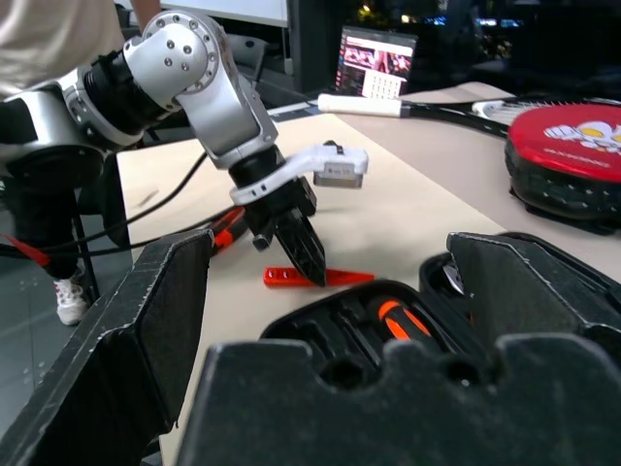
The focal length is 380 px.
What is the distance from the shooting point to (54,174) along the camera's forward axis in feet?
0.96

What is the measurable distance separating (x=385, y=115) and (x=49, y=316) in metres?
1.27

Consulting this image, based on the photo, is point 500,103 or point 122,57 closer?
point 122,57

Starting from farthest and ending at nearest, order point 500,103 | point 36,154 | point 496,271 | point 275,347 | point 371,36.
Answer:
point 371,36 > point 500,103 > point 36,154 > point 496,271 > point 275,347

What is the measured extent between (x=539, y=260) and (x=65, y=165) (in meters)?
0.32

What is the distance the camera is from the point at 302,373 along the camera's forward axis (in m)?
0.05

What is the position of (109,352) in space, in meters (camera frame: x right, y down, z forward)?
(-0.030, 0.018, 0.057)

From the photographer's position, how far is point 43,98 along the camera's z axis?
0.913ft

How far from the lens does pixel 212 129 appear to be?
28.9 centimetres

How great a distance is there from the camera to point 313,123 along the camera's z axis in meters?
0.70

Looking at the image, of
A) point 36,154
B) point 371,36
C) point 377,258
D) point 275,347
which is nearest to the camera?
point 275,347

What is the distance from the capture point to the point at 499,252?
3.13 inches

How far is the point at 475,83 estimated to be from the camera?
0.82m

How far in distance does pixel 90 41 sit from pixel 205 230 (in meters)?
1.02

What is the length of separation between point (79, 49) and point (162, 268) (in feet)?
3.39

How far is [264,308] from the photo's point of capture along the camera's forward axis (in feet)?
1.13

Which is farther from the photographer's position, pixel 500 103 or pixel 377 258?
pixel 500 103

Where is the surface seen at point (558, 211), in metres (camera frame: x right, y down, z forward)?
(0.264, -0.020, 0.402)

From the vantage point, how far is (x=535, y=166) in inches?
16.26

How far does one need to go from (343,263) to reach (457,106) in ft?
1.52

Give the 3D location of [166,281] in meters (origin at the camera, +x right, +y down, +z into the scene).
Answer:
(-0.025, 0.009, 0.068)

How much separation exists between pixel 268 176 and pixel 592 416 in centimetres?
27.6
